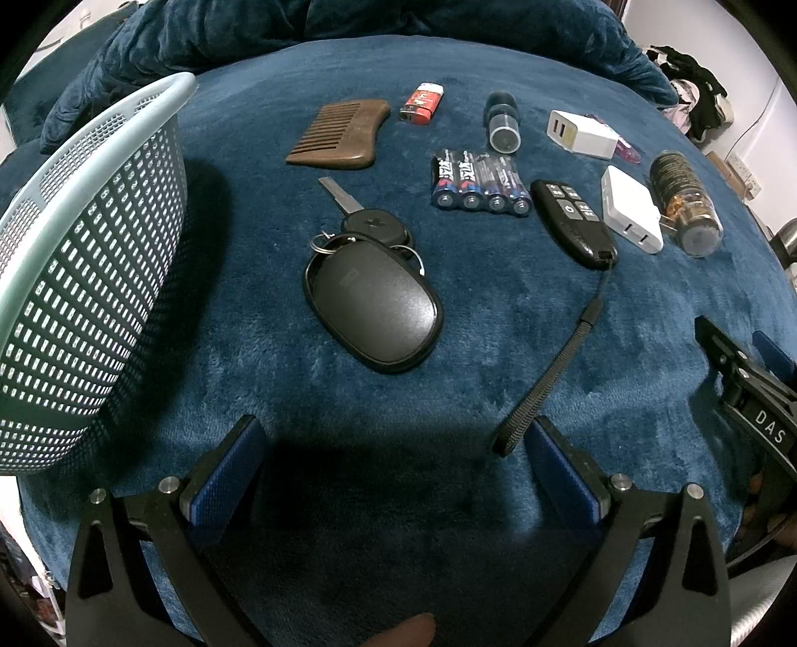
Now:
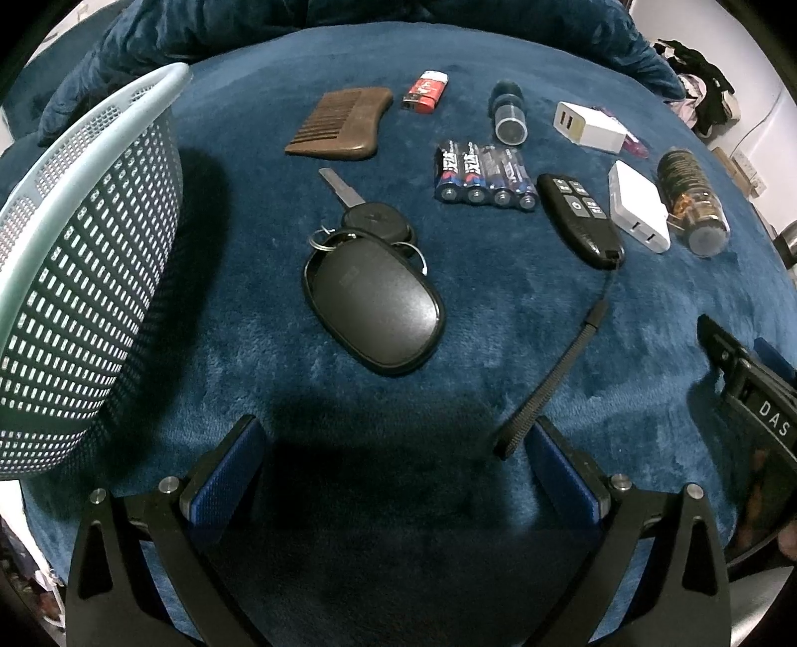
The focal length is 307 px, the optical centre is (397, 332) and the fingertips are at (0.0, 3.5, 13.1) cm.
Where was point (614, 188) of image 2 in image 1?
[606, 193]
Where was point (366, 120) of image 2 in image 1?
[365, 131]
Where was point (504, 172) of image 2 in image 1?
[498, 179]
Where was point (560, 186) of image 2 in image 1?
[553, 191]
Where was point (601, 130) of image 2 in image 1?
[594, 136]
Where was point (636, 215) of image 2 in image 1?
[629, 217]
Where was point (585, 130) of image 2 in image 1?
[578, 137]
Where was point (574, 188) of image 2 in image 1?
[566, 192]
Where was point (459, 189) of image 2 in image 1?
[455, 195]
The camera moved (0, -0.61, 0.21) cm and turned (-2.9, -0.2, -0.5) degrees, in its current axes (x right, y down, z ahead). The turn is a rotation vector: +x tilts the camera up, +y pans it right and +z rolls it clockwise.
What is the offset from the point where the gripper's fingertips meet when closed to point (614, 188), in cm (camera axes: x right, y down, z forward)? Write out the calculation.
In image 1: (606, 193)
Lens distortion: too large to triangulate
Estimated depth ≈ 14.3 cm
Right of the camera ≈ 13.8 cm
Down from the camera ≈ -9.1 cm
Offset = (right, down, depth) − fingertips = (13.8, -9.1, 14.3) − (0.0, 3.5, 13.1) = (13.8, -12.6, 1.2) cm
Would the fingertips close on that exact spot? no
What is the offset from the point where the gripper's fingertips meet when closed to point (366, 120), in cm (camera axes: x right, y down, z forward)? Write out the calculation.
In image 1: (365, 131)
Lens distortion: too large to triangulate
Estimated depth ≈ 15.9 cm
Right of the camera ≈ -1.9 cm
Down from the camera ≈ -13.3 cm
Offset = (right, down, depth) − fingertips = (-1.9, -13.3, 15.9) − (0.0, 3.5, 13.1) = (-1.9, -16.8, 2.8) cm
Would the fingertips close on that exact spot? no
